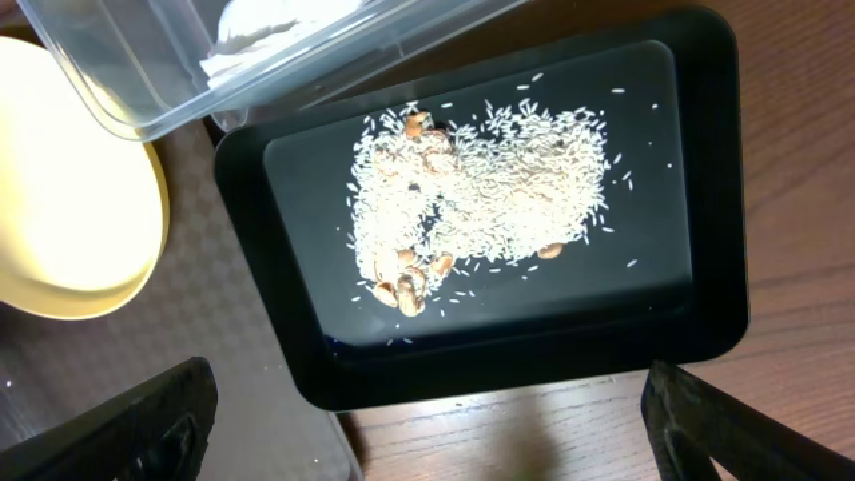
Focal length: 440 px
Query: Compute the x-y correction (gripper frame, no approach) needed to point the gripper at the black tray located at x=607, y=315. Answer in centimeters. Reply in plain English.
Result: To center the black tray located at x=607, y=315 on the tool axis, the gripper moves 12.0 centimeters to the right and 9.3 centimeters down.
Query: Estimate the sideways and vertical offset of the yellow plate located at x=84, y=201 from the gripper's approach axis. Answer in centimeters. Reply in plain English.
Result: Aligning the claw with the yellow plate located at x=84, y=201 in the gripper's frame takes 23.9 centimeters to the left and 3.0 centimeters down.
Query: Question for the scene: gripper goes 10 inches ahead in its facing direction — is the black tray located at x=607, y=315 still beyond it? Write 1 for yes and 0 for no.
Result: 0
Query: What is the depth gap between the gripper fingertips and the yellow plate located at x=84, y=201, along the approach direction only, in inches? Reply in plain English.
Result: In the gripper's forward direction, the gap from the tips to the yellow plate located at x=84, y=201 measures 8.3 inches.
